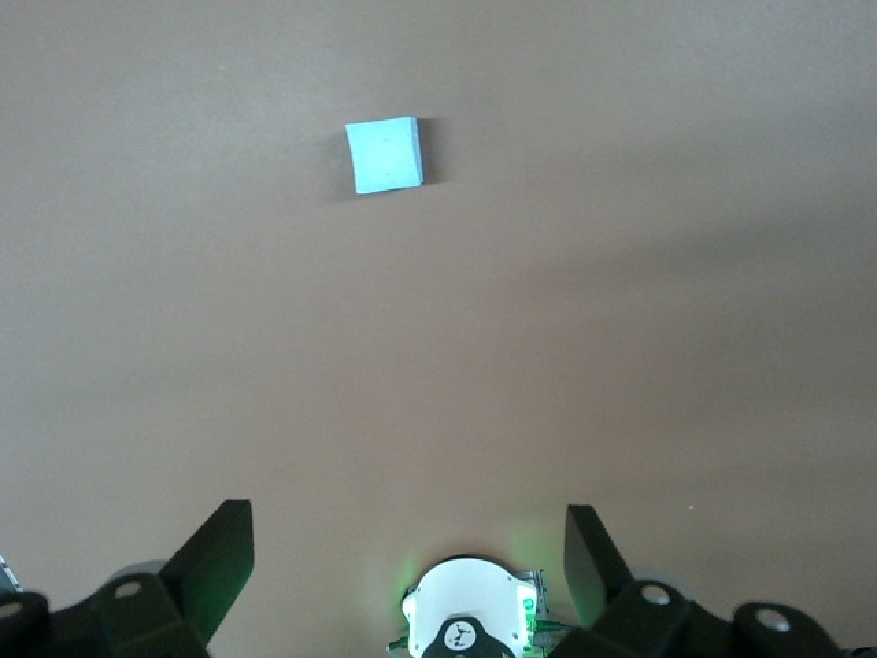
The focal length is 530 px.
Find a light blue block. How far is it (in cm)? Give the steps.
Position in the image: (385, 147)
Endpoints: (380, 121), (390, 188)
Size in the image = √((390 - 380)² + (188 - 121)²) = 68 px
Physical size ≈ 5.9 cm
Depth = focal length × physical size / size in the image = 530 × 5.9 / 68 = 46.0 cm
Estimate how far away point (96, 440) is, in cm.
66.6
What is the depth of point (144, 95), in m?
0.52
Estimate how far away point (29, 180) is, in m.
0.55
